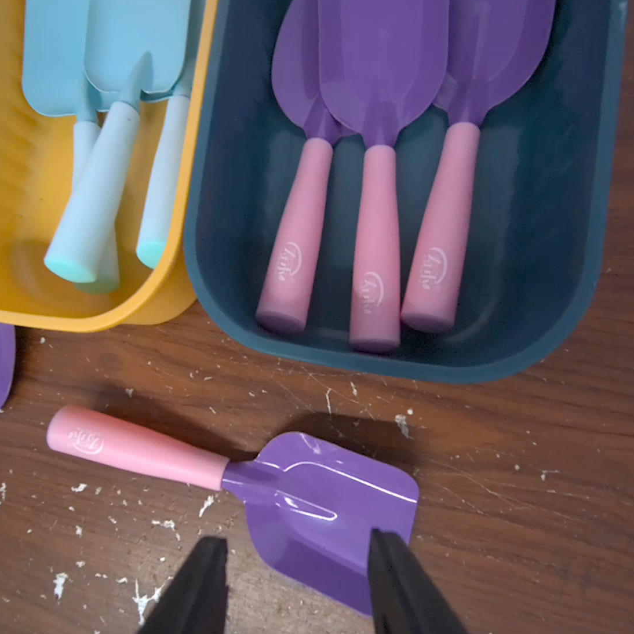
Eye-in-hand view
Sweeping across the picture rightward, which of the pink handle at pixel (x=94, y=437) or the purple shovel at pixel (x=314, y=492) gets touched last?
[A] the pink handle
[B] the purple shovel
B
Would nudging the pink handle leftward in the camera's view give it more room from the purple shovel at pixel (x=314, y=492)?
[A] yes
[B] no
A
